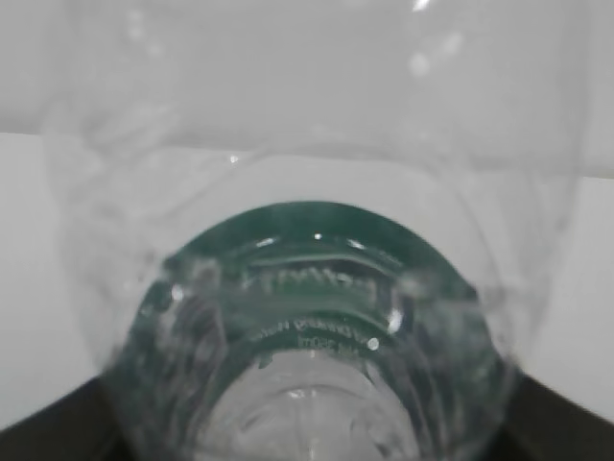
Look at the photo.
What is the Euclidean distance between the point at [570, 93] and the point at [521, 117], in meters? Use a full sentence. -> A straight line from the point at [570, 93] to the point at [521, 117] would be 0.031 meters long.
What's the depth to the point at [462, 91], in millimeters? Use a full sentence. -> The camera is separated from the point at [462, 91] by 313 millimeters.
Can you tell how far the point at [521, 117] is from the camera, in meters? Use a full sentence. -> The point at [521, 117] appears at a camera distance of 0.319 meters.
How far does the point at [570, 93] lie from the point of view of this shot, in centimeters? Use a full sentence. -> Seen from the camera, the point at [570, 93] lies at a depth of 30.5 centimeters.
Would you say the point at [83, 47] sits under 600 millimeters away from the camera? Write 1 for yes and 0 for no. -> 1
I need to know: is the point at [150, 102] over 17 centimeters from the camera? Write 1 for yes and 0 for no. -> 1
